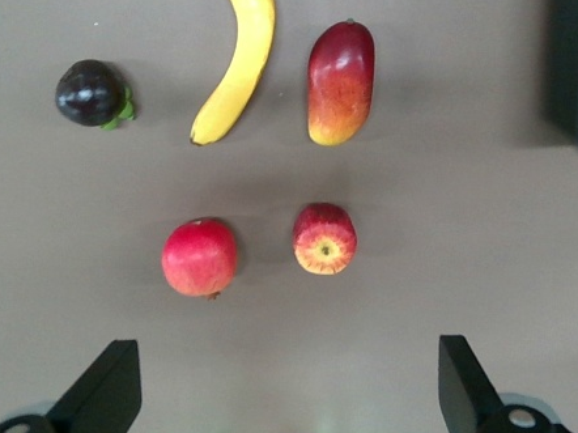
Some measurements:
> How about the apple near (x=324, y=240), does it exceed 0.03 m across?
Yes
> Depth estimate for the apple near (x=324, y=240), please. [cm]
50.5 cm
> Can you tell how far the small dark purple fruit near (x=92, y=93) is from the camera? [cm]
45.8 cm
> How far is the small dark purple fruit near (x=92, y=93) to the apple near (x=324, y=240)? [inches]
10.2 in
